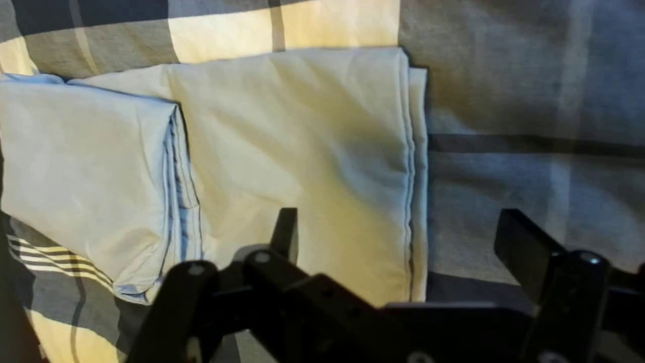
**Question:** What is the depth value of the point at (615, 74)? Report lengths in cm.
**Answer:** Around 15.5 cm.

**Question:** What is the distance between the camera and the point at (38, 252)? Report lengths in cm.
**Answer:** Around 42.9 cm.

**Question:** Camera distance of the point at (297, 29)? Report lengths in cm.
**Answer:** Around 21.7 cm.

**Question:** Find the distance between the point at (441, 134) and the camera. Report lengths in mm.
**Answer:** Around 193 mm.

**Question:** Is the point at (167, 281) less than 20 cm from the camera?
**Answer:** Yes.

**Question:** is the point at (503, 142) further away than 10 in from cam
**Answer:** No.

